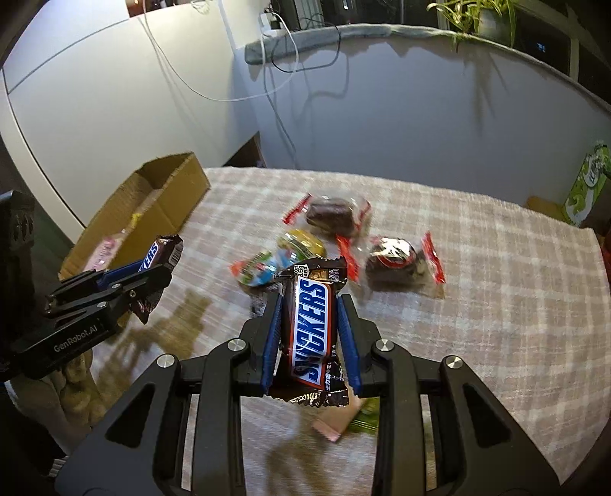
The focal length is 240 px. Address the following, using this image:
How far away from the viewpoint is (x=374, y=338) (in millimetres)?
83

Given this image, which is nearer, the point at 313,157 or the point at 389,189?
the point at 389,189

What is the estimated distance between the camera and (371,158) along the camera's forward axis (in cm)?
69.4

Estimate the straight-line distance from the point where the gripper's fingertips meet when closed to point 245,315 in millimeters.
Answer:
91

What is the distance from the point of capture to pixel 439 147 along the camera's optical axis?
563 millimetres

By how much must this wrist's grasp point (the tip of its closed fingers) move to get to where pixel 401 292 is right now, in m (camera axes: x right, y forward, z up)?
(0.078, 0.052, -0.007)

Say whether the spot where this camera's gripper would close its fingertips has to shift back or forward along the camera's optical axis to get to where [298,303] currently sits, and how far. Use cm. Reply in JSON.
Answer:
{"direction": "back", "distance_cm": 2.0}

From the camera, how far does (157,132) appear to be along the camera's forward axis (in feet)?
1.367

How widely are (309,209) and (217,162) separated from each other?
20.63 inches

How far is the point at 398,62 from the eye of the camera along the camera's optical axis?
42.9cm

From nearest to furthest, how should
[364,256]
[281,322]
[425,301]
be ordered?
[281,322]
[425,301]
[364,256]

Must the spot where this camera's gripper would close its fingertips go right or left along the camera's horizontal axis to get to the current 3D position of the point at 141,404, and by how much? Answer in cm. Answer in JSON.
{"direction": "left", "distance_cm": 5.2}

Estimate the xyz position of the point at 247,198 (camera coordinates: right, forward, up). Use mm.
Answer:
(-78, 298, 56)

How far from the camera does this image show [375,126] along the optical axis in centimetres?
60.3

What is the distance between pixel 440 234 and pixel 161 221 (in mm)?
317

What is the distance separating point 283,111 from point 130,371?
762 millimetres

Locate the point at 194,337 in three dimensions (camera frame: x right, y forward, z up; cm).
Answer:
(-10.4, 18.6, -8.9)

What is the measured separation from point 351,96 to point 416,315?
608mm

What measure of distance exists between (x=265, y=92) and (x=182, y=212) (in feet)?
1.824

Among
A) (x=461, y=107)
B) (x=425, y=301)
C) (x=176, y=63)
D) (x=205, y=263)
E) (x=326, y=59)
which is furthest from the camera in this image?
(x=326, y=59)

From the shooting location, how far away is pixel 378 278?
0.585ft

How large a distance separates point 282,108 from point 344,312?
0.732 m

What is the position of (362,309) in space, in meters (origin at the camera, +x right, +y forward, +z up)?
(0.045, 0.180, -0.055)

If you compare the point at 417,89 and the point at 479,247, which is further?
the point at 417,89

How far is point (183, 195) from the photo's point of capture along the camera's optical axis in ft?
0.926

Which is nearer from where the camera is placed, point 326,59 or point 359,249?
point 359,249

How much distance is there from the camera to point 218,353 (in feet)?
0.230
